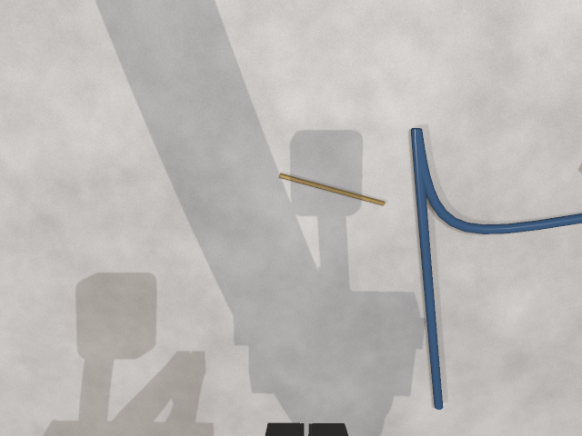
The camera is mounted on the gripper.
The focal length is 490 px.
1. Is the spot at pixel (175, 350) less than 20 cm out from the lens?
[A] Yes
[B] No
[B]
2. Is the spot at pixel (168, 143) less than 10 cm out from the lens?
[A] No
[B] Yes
[A]
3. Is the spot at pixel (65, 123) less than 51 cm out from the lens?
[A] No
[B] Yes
[B]
